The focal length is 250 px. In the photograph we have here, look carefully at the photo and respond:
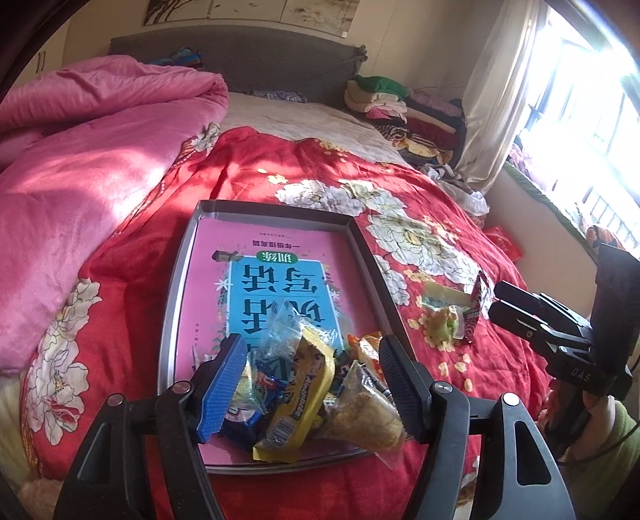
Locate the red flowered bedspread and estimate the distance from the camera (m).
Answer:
(280, 168), 0.484 m

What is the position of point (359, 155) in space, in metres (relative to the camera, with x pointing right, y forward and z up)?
(0.152, 0.775, 0.410)

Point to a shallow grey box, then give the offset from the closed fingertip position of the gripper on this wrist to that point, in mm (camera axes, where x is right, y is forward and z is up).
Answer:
(176, 288), offset (-133, 81, 21)

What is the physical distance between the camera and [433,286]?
323 millimetres

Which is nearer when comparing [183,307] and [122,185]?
[183,307]

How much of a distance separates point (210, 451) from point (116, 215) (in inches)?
11.88

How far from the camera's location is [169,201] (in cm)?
30.4

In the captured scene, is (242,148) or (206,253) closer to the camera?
(206,253)

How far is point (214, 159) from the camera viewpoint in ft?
1.46

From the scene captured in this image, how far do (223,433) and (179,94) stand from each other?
84.8 centimetres

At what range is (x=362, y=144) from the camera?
2.960ft

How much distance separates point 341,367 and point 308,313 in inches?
2.87

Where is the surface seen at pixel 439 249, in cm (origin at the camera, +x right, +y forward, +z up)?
(22.8, 41.3, 4.5)

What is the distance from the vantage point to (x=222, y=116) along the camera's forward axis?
0.69m

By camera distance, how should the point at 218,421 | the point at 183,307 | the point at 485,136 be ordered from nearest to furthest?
the point at 218,421 → the point at 183,307 → the point at 485,136

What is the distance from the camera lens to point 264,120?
843 millimetres

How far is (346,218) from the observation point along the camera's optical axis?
36.2cm

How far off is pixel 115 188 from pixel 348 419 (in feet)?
1.24

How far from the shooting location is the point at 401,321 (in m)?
0.25

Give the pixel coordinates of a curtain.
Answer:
[500,100]

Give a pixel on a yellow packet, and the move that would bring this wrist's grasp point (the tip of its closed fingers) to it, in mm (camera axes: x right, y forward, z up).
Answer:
(296, 400), offset (-13, 27, -54)
